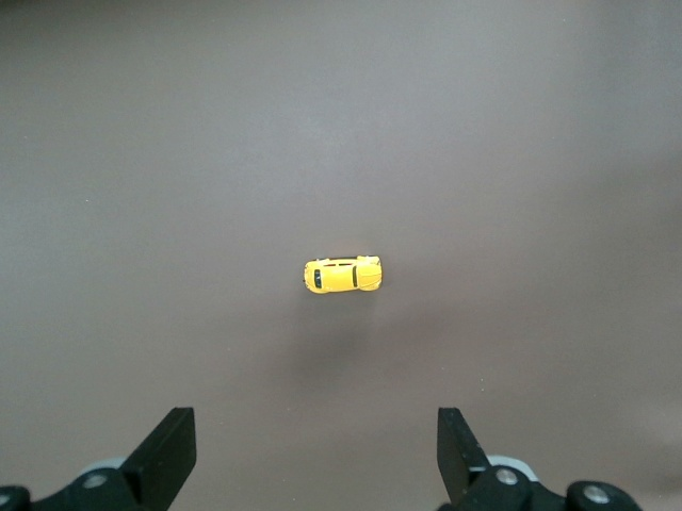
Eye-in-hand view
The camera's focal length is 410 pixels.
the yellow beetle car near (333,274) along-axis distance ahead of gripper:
0.387m
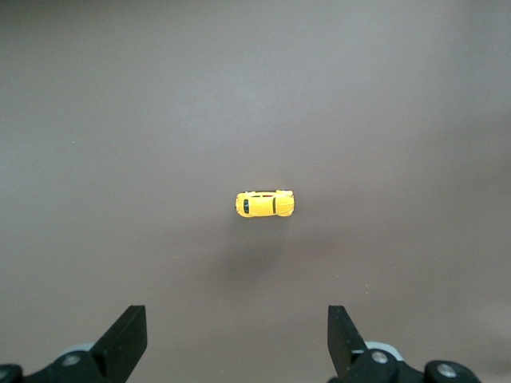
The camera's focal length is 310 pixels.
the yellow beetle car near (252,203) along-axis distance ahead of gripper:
0.384m
